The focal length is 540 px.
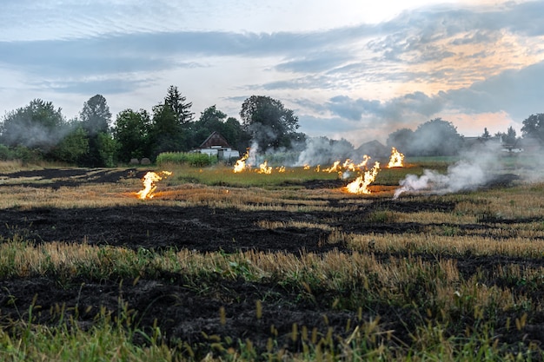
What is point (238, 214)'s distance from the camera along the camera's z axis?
54.5 ft

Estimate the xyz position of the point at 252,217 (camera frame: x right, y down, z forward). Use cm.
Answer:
(-58, 108, 1583)

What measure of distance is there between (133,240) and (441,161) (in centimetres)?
3781

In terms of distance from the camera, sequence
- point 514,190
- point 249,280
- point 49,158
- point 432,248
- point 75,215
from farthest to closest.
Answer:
1. point 49,158
2. point 514,190
3. point 75,215
4. point 432,248
5. point 249,280

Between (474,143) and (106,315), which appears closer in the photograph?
(106,315)

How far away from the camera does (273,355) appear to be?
419 centimetres

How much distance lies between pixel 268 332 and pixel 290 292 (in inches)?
63.2

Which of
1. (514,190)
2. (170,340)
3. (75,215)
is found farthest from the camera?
(514,190)

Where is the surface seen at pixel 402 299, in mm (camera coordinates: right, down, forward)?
(1410, 1283, 5770)

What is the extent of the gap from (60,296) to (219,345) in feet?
10.1

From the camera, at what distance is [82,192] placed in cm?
2630

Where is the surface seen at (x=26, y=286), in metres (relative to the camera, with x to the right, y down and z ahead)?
(-3.10, 1.33, 6.75)

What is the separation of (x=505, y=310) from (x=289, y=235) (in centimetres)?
674

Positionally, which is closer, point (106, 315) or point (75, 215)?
point (106, 315)

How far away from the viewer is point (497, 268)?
8023 millimetres

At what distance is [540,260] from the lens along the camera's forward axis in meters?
9.05

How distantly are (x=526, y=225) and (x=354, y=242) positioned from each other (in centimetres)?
686

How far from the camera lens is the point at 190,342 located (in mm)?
4723

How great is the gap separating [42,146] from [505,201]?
68.2 m

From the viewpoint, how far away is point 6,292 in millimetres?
6633

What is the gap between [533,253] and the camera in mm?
9641

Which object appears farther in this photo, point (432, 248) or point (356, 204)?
point (356, 204)

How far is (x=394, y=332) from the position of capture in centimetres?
489
